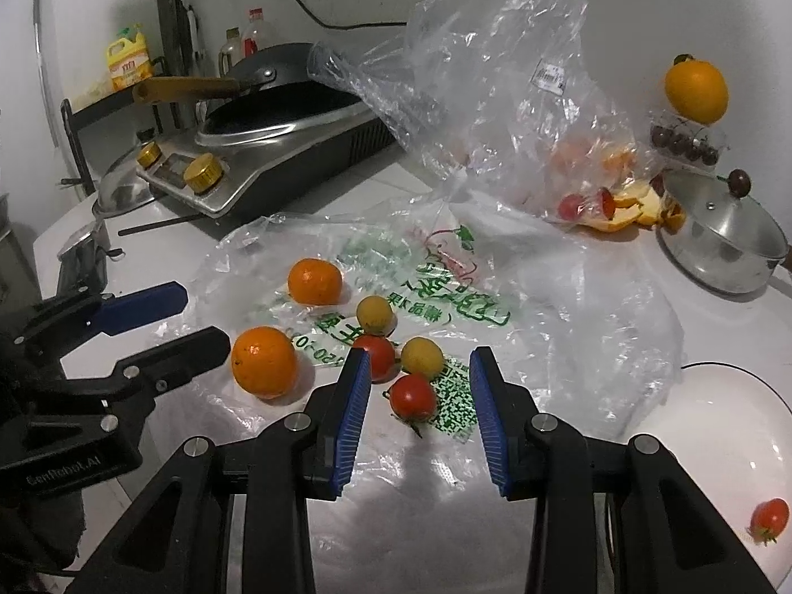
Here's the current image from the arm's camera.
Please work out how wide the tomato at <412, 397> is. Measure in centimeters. about 2.5 centimeters
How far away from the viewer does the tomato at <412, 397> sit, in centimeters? about 17.9 centimeters
